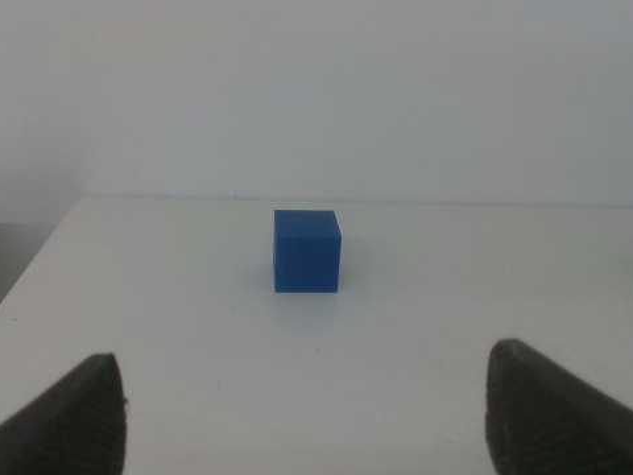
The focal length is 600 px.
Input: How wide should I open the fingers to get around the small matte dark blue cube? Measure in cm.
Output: 5.2 cm
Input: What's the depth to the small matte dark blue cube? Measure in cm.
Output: 47.0 cm
